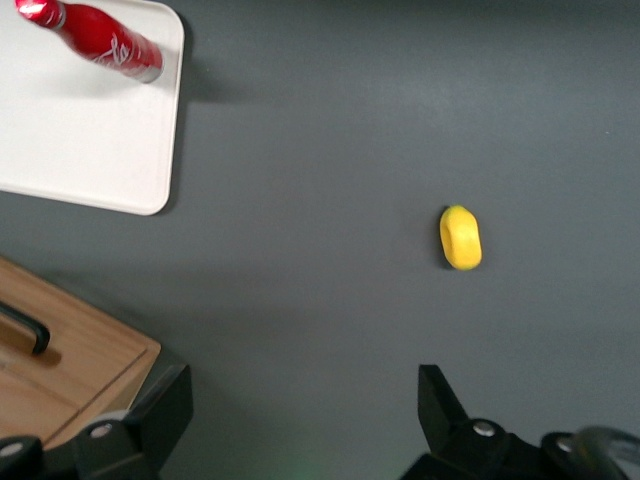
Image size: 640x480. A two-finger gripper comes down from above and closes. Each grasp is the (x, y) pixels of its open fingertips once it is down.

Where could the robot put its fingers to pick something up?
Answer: [[434, 240], [479, 233]]

